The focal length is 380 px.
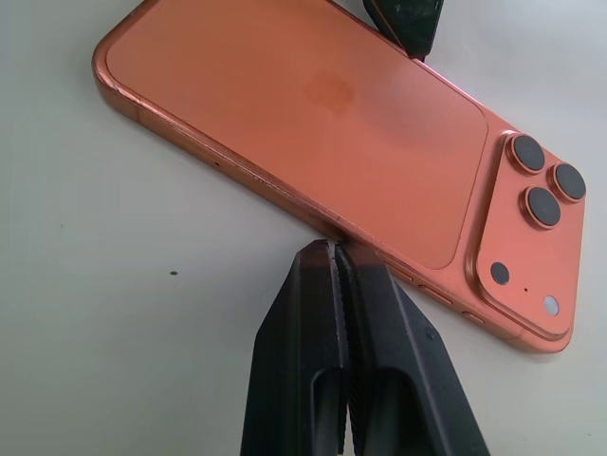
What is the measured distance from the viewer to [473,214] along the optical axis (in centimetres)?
11.5

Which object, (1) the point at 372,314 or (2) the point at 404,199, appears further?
(2) the point at 404,199

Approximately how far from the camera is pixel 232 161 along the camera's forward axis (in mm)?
94

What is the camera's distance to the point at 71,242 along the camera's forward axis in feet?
0.280

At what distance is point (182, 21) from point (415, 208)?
81mm

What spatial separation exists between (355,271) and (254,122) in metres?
0.048

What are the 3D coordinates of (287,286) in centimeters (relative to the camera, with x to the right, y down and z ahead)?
(-0.2, 1.1, 7.4)

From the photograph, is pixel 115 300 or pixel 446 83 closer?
pixel 115 300

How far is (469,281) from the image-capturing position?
0.106 meters

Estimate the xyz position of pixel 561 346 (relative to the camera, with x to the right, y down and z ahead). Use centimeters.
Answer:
(7.6, 3.4, 10.7)

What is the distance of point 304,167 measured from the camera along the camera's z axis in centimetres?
9.7

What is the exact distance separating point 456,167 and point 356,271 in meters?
0.065

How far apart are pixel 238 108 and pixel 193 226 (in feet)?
0.108

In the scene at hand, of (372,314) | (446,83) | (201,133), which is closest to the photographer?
(372,314)

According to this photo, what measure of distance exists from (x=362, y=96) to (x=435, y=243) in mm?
50

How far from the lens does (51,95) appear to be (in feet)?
0.301

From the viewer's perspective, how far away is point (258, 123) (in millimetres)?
97

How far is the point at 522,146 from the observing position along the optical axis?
0.411 feet

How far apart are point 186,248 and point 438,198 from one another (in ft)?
0.239

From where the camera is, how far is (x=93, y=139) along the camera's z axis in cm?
9.2

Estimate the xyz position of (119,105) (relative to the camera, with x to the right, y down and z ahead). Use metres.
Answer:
(-0.045, -0.031, 0.093)

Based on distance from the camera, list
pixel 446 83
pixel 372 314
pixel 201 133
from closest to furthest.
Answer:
pixel 372 314 < pixel 201 133 < pixel 446 83

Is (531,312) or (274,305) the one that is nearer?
(274,305)
